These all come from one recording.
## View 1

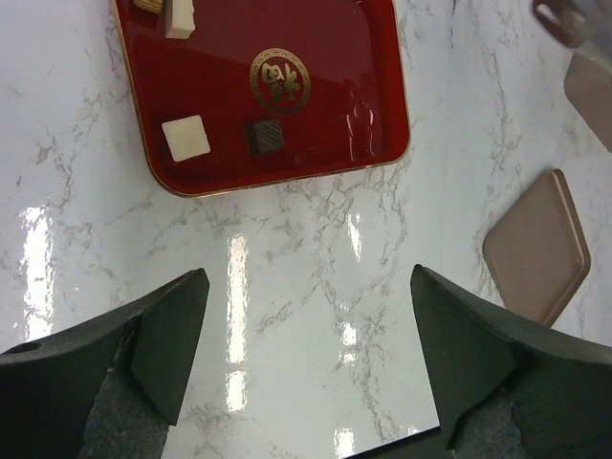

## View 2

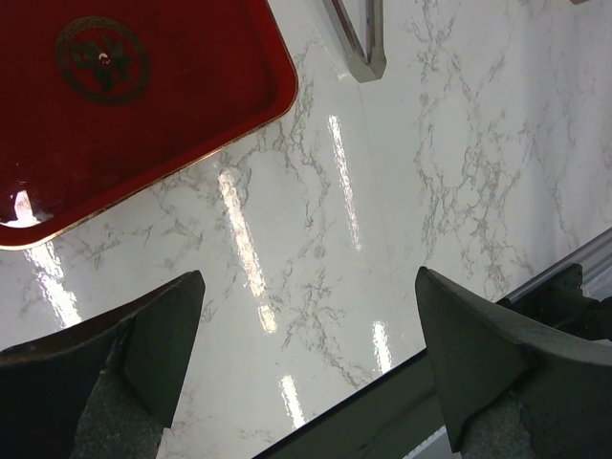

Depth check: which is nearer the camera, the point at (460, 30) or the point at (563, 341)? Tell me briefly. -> It's the point at (563, 341).
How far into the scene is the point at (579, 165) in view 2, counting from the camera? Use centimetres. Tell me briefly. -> Maybe 55.8 cm.
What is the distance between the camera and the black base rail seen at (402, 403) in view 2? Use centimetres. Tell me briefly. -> The depth is 43.7 cm.
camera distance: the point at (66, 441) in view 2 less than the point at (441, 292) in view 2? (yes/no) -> Yes.
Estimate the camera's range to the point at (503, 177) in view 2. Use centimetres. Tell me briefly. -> 47.2 cm from the camera.
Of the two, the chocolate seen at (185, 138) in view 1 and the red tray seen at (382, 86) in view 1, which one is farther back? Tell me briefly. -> It's the red tray.
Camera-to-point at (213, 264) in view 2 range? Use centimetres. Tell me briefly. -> Approximately 30.5 cm.
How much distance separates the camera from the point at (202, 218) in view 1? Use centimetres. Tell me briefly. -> I'd say 29.0 cm.
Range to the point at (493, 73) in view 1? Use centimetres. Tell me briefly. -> About 44.6 cm.
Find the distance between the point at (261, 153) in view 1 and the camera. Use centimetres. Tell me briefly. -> Roughly 29.6 cm.
